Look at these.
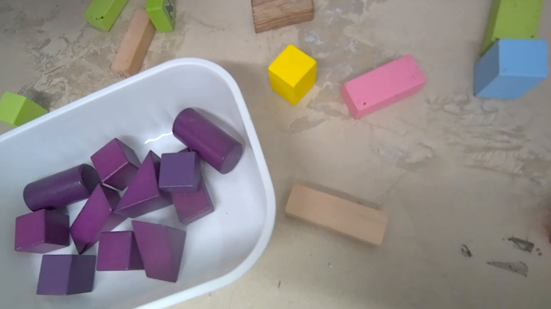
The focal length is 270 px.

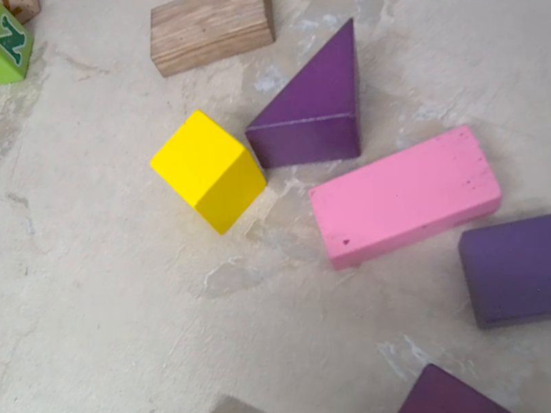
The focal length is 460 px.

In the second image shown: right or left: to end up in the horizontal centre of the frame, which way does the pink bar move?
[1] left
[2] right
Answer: [1]
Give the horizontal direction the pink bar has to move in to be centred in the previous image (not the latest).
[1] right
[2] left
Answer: [2]
